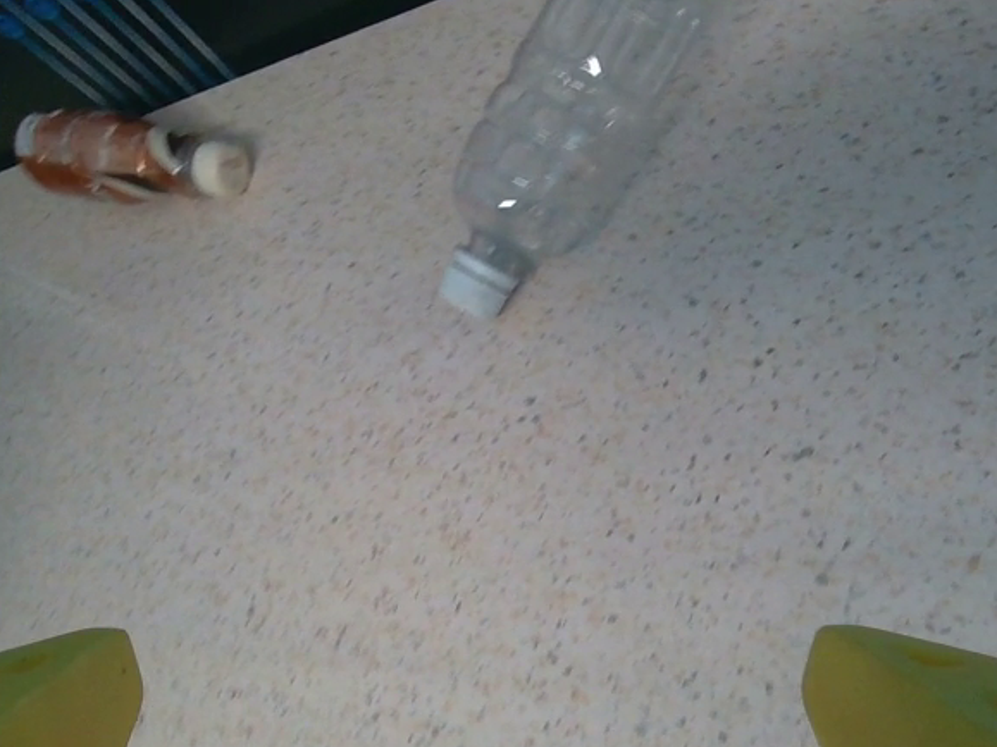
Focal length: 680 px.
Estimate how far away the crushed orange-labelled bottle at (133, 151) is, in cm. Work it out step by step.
Real size ≈ 5.1 cm
Edge pixels: (125, 202), (139, 121)
Size in pixels = √((139 − 125)² + (202 − 121)²) = 82 px
Distance from the camera = focal length × real size / size in pixels = 680 × 5.1 / 82 = 42.3 cm
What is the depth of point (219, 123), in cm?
45.3
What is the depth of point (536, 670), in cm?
26.2
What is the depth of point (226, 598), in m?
0.34
